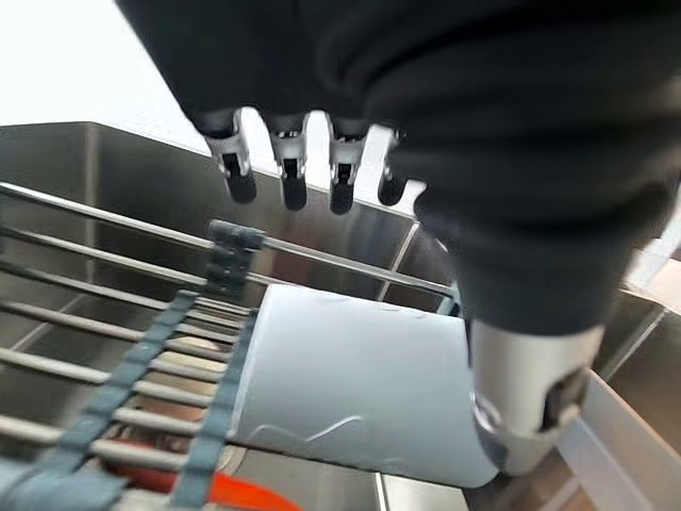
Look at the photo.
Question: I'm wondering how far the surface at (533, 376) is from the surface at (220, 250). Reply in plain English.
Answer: roughly 17.2 cm

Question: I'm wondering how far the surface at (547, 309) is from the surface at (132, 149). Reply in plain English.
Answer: roughly 41.2 cm

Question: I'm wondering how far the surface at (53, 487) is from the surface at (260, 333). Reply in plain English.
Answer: roughly 5.9 cm

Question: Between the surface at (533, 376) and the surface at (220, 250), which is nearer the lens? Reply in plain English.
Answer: The surface at (533, 376) is closer to the camera.

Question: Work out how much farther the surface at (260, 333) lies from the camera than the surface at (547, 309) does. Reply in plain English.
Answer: Something like 4.4 cm.

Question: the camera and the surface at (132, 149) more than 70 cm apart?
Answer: No

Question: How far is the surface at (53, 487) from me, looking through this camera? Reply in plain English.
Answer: Estimated at 7.4 cm.

